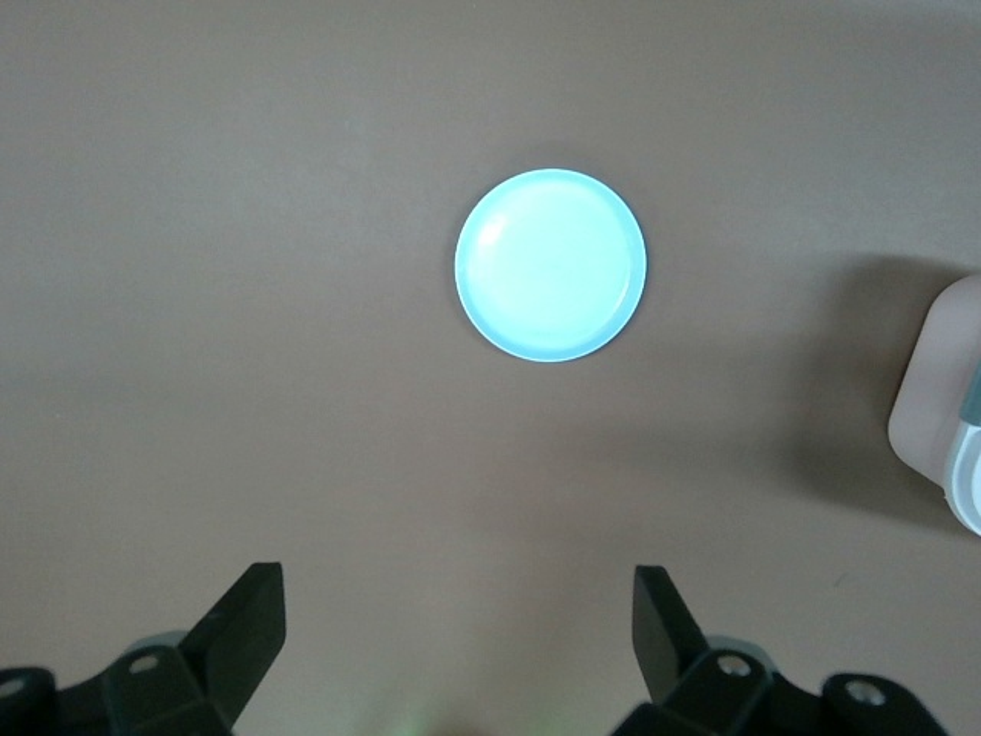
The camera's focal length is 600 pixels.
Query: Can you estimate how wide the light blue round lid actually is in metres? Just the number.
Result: 0.185
